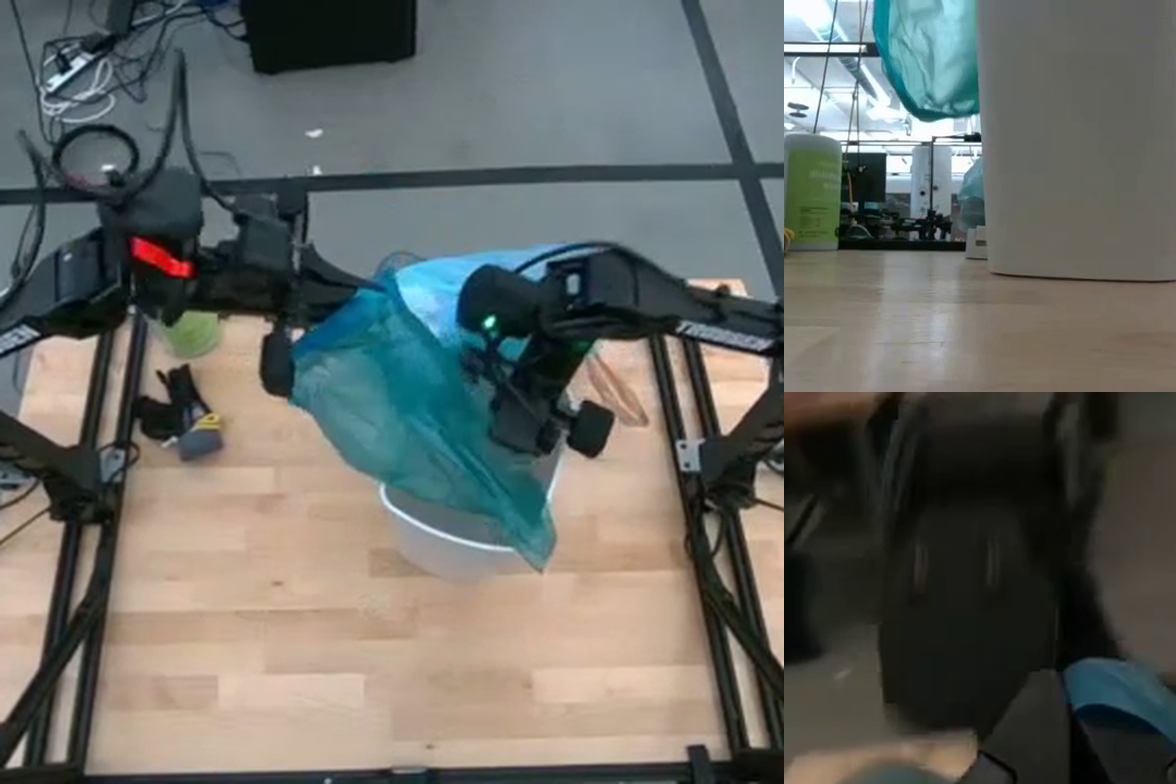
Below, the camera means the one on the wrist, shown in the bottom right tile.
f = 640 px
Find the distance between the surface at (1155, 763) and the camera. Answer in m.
0.071
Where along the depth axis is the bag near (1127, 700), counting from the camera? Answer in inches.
3.6
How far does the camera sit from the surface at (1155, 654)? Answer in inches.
93.0
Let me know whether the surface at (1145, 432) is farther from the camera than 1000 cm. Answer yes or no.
no
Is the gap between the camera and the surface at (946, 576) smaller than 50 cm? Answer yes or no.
yes
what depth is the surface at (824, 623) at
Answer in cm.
299.2
